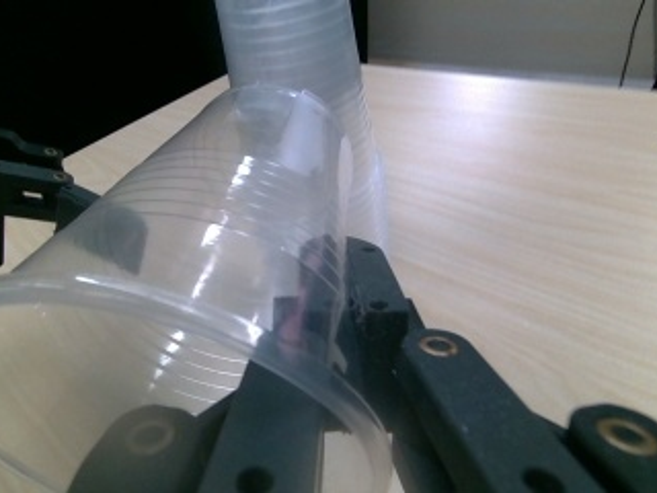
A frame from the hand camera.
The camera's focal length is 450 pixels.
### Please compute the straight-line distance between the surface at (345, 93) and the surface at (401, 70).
16.0 inches

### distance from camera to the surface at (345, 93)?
7.2 inches

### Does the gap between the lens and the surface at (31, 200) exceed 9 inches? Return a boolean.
false

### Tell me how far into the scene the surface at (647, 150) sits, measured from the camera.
13.8 inches

